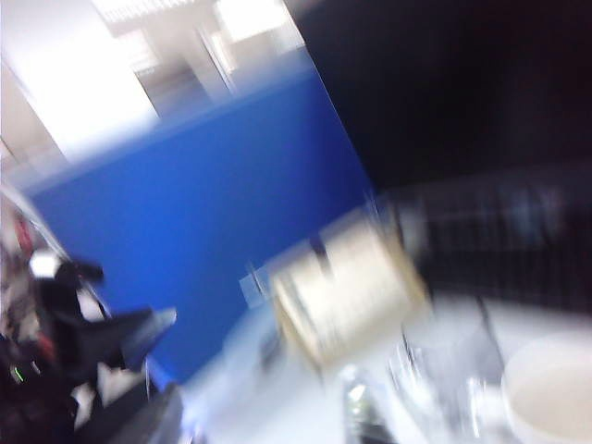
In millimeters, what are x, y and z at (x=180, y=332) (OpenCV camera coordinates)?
(-205, 190, 717)

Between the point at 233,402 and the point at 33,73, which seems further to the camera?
the point at 33,73

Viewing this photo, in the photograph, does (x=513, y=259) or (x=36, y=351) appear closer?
(x=36, y=351)

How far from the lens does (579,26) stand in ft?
1.200

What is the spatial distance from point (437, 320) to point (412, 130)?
0.246 meters

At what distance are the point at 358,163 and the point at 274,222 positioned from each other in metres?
0.242

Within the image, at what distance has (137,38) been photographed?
1700 millimetres

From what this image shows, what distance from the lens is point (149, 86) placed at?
171.8cm

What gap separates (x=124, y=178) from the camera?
0.671 m

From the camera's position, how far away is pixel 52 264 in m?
0.407

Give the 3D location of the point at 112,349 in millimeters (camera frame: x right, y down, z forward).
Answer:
(-173, 118, 388)

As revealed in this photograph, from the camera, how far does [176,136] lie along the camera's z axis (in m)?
0.713

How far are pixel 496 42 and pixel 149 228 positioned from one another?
21.74 inches

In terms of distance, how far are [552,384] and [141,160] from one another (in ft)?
2.042

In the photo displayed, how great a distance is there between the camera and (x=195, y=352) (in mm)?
730

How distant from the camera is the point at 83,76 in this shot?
1.640 metres

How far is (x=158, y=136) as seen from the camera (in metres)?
0.698

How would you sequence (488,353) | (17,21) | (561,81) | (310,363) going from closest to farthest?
1. (561,81)
2. (488,353)
3. (310,363)
4. (17,21)

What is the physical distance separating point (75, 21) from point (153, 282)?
4.643ft

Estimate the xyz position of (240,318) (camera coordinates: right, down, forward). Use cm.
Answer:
(-11.1, 18.0, 77.4)

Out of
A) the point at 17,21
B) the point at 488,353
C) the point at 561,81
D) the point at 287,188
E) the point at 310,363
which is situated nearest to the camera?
the point at 561,81

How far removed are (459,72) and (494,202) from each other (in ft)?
0.852

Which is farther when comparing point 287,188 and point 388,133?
point 287,188
